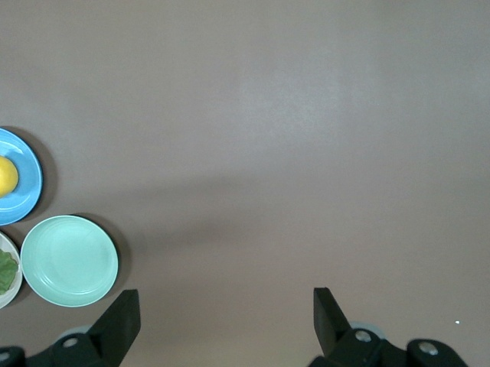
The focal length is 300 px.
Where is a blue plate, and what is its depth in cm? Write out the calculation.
Pixel: (17, 202)
Endpoints: (21, 139), (21, 219)
Size in pixels = 219 - 139 = 80 px
Real size: about 15.7 cm
Depth = focal length * real size / size in pixels = 300 * 15.7 / 80 = 58.9 cm
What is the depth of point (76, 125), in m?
0.581
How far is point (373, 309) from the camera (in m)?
0.636
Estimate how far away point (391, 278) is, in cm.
62.7
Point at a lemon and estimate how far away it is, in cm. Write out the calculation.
Pixel: (9, 176)
Endpoints: (9, 160), (9, 193)
Size in pixels = 193 - 160 = 33 px
Real size: about 6.3 cm
Depth = focal length * real size / size in pixels = 300 * 6.3 / 33 = 57.3 cm
